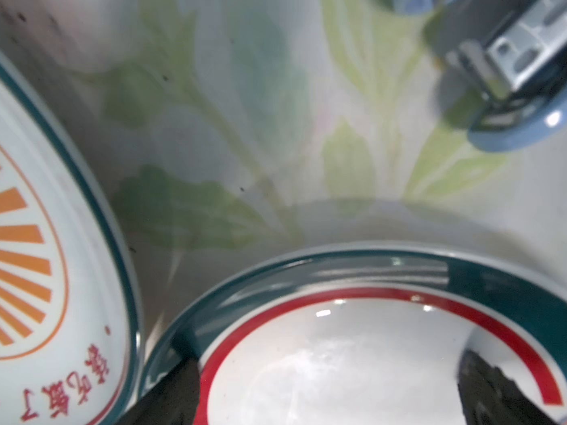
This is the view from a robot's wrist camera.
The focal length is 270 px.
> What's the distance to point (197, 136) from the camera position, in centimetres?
8.5 cm
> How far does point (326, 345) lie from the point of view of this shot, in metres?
0.096 m
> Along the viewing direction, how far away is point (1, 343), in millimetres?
124 mm
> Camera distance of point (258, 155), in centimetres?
8.2 cm
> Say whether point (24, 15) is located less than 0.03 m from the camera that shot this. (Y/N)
N
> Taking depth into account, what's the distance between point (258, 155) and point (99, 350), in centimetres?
8.7 cm
